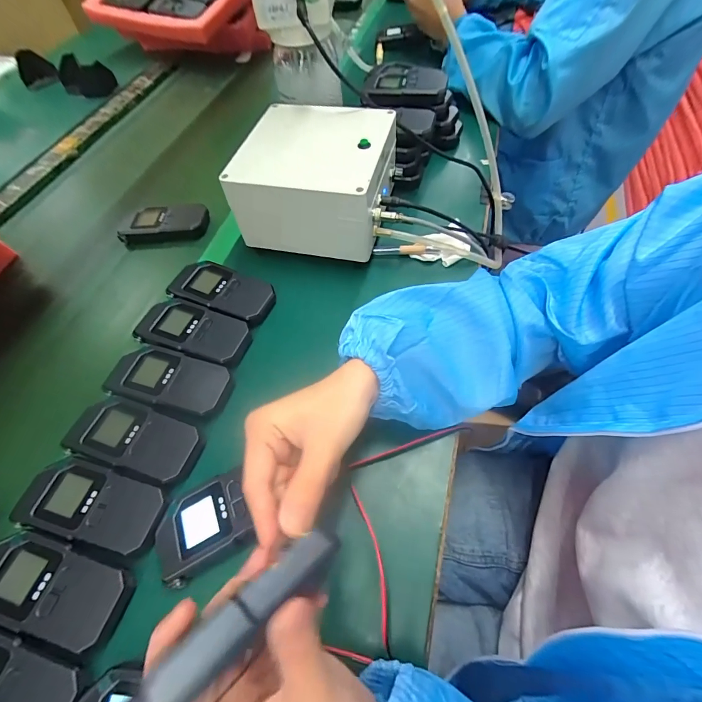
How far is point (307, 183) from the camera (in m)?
0.40
